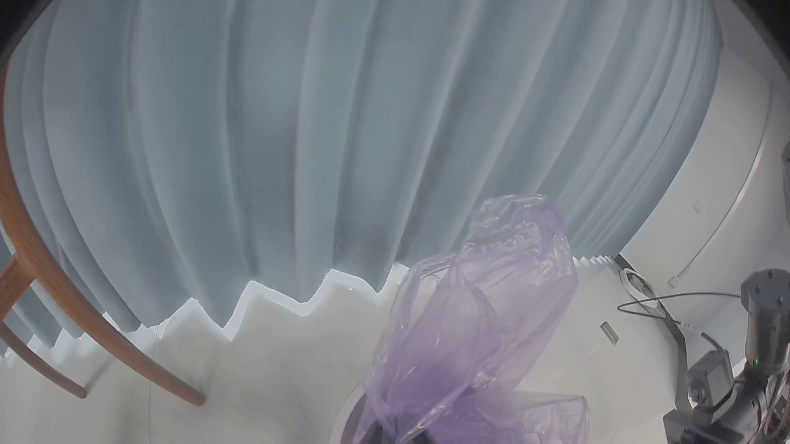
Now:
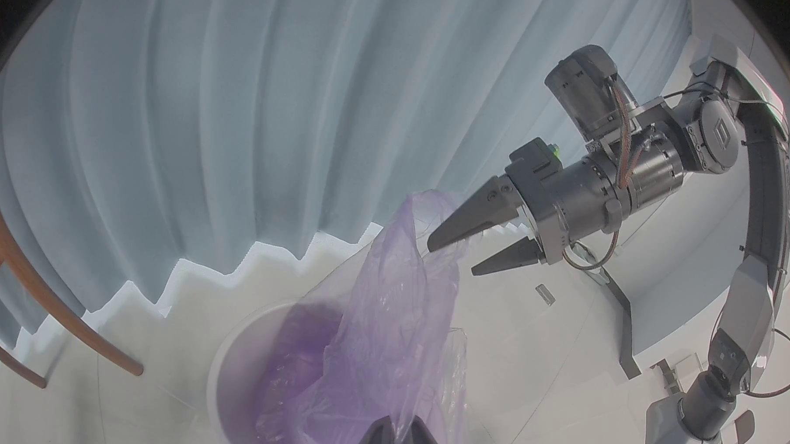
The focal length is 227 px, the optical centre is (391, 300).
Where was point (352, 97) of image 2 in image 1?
[448, 126]
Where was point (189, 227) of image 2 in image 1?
[265, 249]
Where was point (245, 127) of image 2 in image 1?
[338, 148]
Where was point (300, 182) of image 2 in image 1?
[393, 213]
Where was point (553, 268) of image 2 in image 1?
[614, 303]
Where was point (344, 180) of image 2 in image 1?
[432, 212]
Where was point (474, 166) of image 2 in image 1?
[549, 200]
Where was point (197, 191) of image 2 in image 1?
[280, 212]
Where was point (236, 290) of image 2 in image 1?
[309, 319]
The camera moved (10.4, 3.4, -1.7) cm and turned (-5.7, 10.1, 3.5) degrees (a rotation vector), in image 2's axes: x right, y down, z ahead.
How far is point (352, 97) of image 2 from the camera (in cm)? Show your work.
In image 1: (448, 126)
Lens distortion: too large to triangulate
Depth ≈ 35.5 cm
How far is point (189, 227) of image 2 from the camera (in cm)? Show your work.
In image 1: (265, 249)
Lens distortion: too large to triangulate
Depth ≈ 38.2 cm
